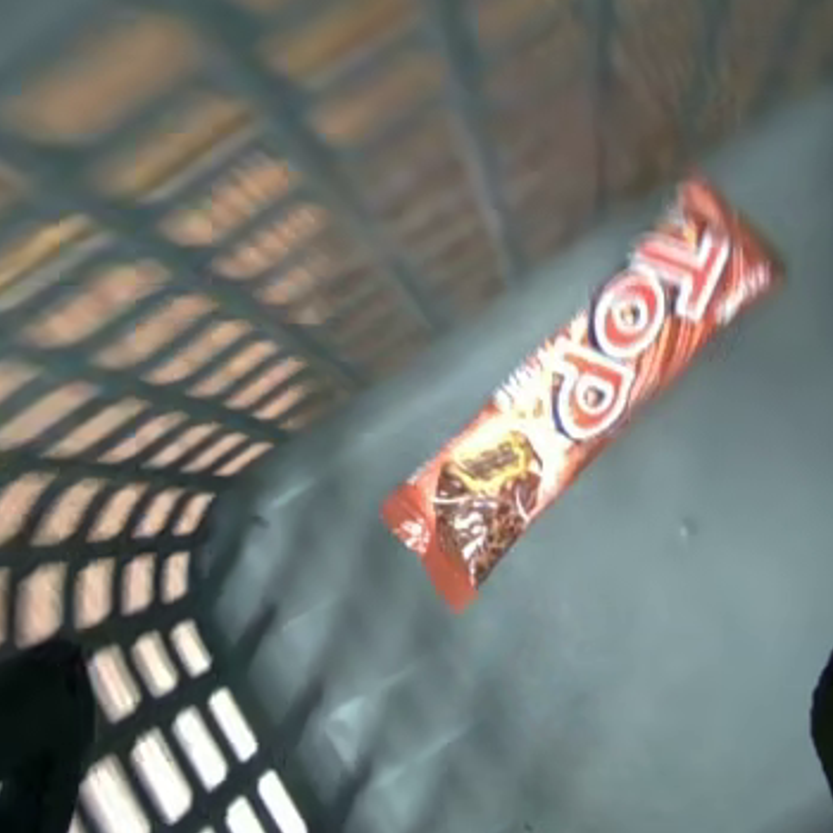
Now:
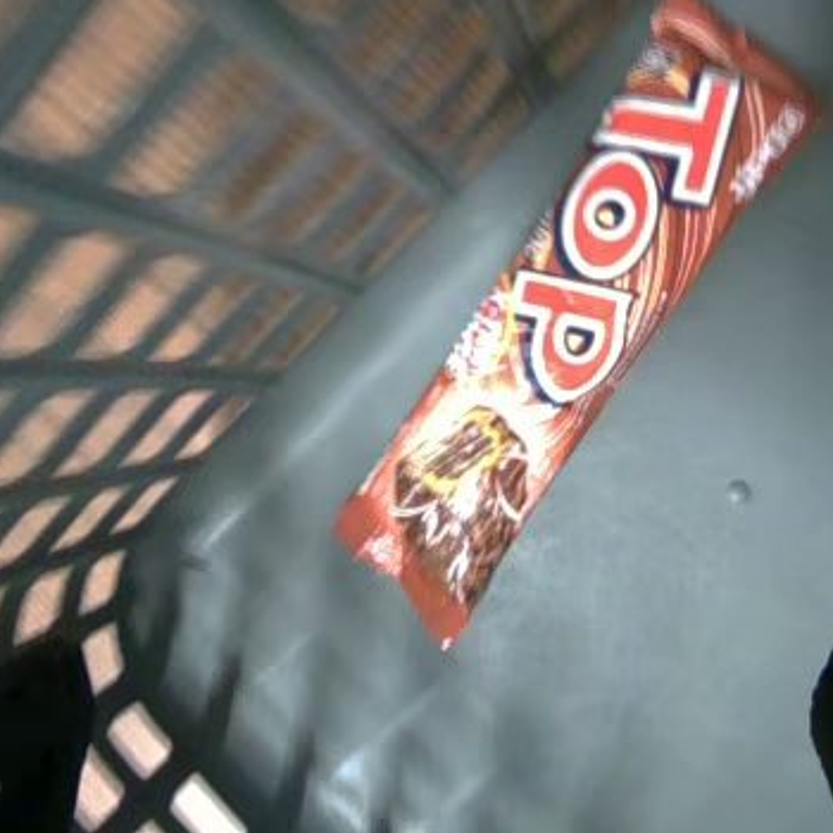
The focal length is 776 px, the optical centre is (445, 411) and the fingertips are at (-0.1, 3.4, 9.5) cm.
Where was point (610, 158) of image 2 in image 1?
[636, 275]
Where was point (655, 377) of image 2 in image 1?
[642, 436]
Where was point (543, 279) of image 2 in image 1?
[576, 349]
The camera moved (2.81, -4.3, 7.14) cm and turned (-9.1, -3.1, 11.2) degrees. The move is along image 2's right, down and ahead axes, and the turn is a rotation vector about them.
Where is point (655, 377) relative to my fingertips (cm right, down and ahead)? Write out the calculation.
In image 1: (642, 436)
Lens distortion: small
With the camera's turn undone = (642, 436) rotated by (9.1, 3.1, -11.2) degrees = (679, 268)
Shift in y = 268 - 377 = -109 px
Pixels from centre = 268 - 411 = -143 px
Depth = (focal length * move down - pixels from centre * move ahead) / shift = (776 * (-4.3) - (-143) * 7.14) / (-109) = (-3336.8 - (-1021.02)) / (-109) = -2315.78 / (-109) = 21.2 cm
Right of the camera = (x - centre x) * depth / focal length = (655 - 445) * 21.2 / 776 = 5.7 cm
Down from the camera = (y - centre y) * depth / focal length = (377 - 411) * 21.2 / 776 = -0.9 cm
From the fingertips = (right, down, depth) - fingertips = (5.7, -0.9, 21.2) - (-0.1, 3.4, 9.5) = (5.8, -4.3, 11.7) cm
Is that point where the fingertips would close? no
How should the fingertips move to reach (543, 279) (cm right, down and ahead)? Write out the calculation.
In image 1: (576, 349)
Lens distortion: small
With the camera's turn undone = (576, 349) rotated by (9.1, 3.1, -11.2) degrees = (596, 192)
Shift in y = 192 - 279 = -87 px
Pixels from centre = 192 - 411 = -219 px
Depth = (focal length * move down - pixels from centre * move ahead) / shift = (776 * (-4.3) - (-219) * 7.14) / (-87) = (-3336.8 - (-1563.66)) / (-87) = -1773.14 / (-87) = 20.4 cm
Right of the camera = (x - centre x) * depth / focal length = (543 - 445) * 20.4 / 776 = 2.6 cm
Down from the camera = (y - centre y) * depth / focal length = (279 - 411) * 20.4 / 776 = -3.5 cm
From the fingertips = (right, down, depth) - fingertips = (2.6, -3.5, 20.4) - (-0.1, 3.4, 9.5) = (2.7, -6.9, 10.9) cm
Is that point where the fingertips would close? no
